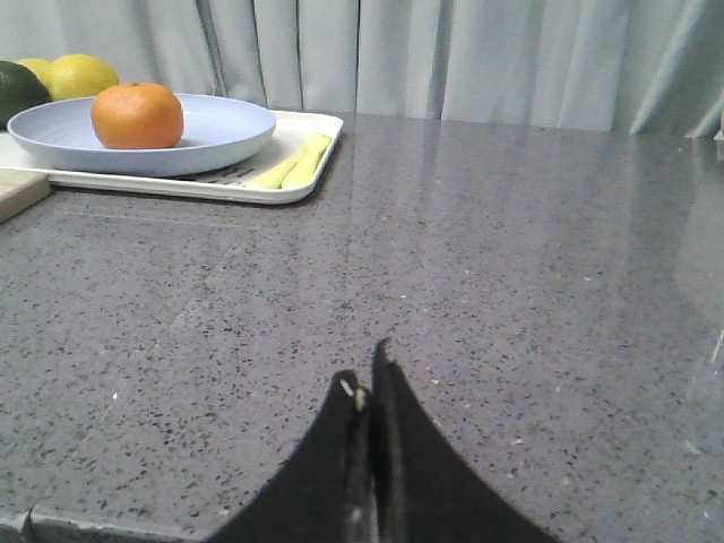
the spot at pixel <593, 413> observed depth	235 millimeters
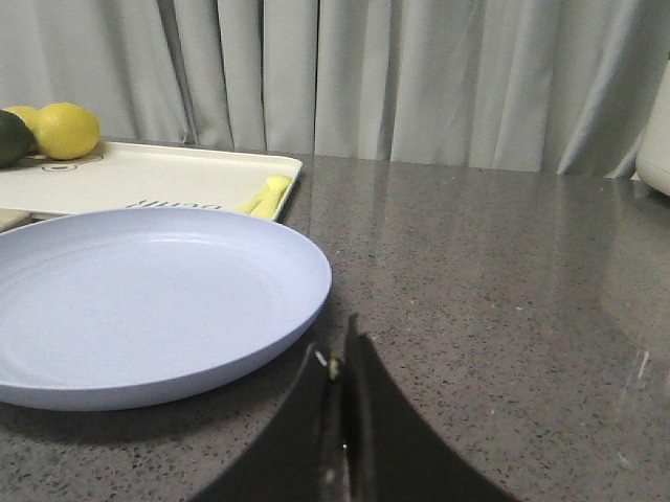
the spot at pixel <482, 403> observed depth	260 millimeters
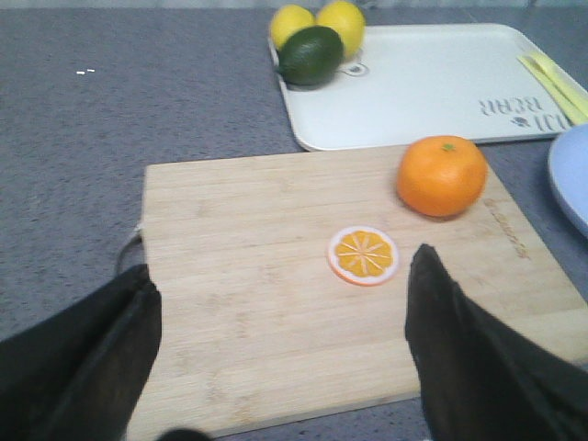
the spot at pixel <485, 193> observed depth	419 millimeters
